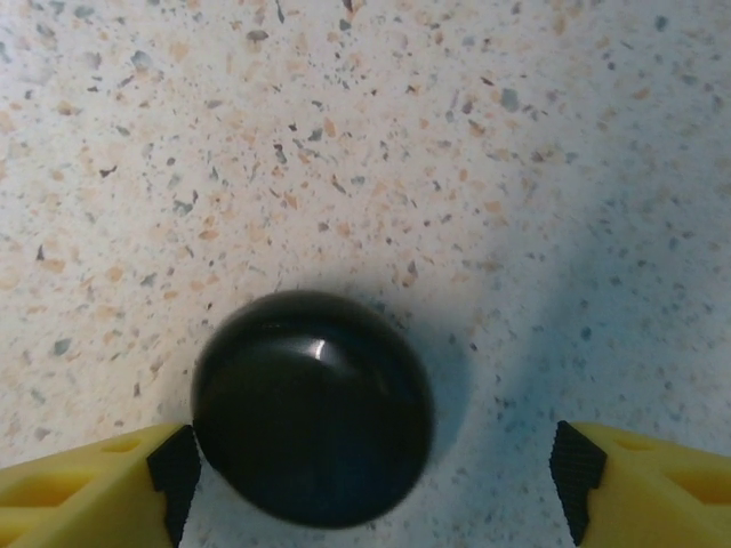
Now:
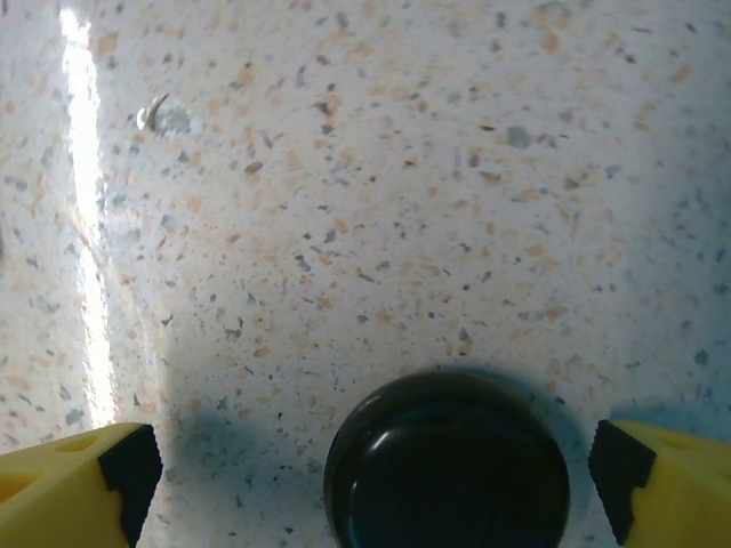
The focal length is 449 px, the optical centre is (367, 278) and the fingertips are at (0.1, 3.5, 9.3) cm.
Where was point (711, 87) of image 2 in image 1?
[657, 113]
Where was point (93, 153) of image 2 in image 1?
out of view
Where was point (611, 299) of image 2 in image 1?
[537, 267]
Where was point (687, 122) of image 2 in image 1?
[633, 136]
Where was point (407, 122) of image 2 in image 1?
[421, 48]
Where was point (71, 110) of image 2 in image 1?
out of view
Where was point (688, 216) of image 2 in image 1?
[611, 213]
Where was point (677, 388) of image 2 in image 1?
[562, 354]
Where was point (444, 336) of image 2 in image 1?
[394, 263]
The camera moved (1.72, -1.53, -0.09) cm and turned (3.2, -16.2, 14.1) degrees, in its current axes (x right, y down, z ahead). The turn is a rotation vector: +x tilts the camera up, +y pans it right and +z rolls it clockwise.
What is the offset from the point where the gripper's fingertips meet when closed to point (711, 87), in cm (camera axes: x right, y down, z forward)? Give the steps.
In image 1: (657, 113)
Lens distortion: small
Without the rotation = (657, 113) rotated by (-3.2, 16.2, -14.1) degrees = (805, 6)
Parallax in x = 805 - 711 = 94 px
Pixels from centre = 805 - 367 = 438 px
Depth = (focal length · move right - pixels from centre · move ahead) / parallax = (449 · 1.72 - 438 · (-0.09)) / 94 = (772.28 - (-39.42)) / 94 = 811.7 / 94 = 8.6 cm
Right of the camera = (x - centre x) · depth / focal length = (711 - 367) · 8.6 / 449 = 6.6 cm
Down from the camera = (y - centre y) · depth / focal length = (87 - 278) · 8.6 / 449 = -3.7 cm
From the fingertips = (right, down, depth) - fingertips = (6.6, -3.7, 8.6) - (0.1, 3.5, 9.3) = (6.5, -7.2, -0.7) cm
If I closed now, would that point be between the fingertips? no
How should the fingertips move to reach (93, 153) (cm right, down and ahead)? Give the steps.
In image 1: out of view, so can't triangulate
Estimated depth ≈ 9.3 cm
Right of the camera = (x - centre x) · depth / focal length = (93 - 367) · 9.3 / 449 = -5.7 cm
Down from the camera = (y - centre y) · depth / focal length = (153 - 278) · 9.3 / 449 = -2.6 cm
From the fingertips = (right, down, depth) - fingertips = (-5.7, -2.6, 9.3) - (0.1, 3.5, 9.3) = (-5.8, -6.1, 0.0) cm
If I closed now, would that point be between the fingertips? no
